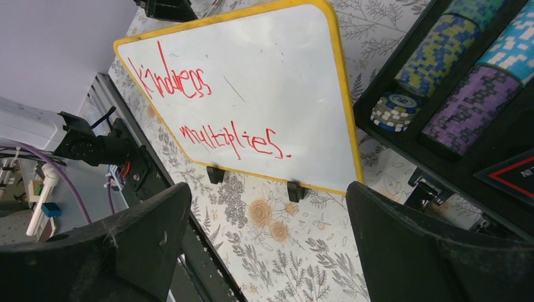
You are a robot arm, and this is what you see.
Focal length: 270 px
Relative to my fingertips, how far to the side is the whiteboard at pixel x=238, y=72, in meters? 0.030 meters to the left
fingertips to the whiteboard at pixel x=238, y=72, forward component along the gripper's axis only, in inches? 5.8 inches
